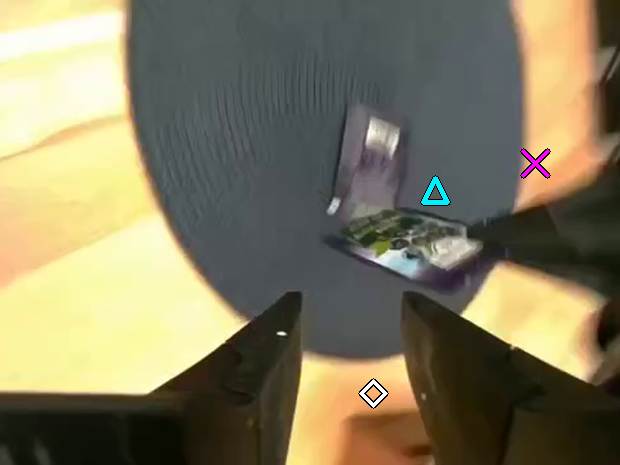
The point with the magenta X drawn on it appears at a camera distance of 0.452 metres.
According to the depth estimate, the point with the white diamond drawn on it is 0.322 metres from the camera.
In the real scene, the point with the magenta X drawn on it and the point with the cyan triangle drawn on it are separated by 0.177 metres, point to point.
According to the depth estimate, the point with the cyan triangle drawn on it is 0.348 metres from the camera.
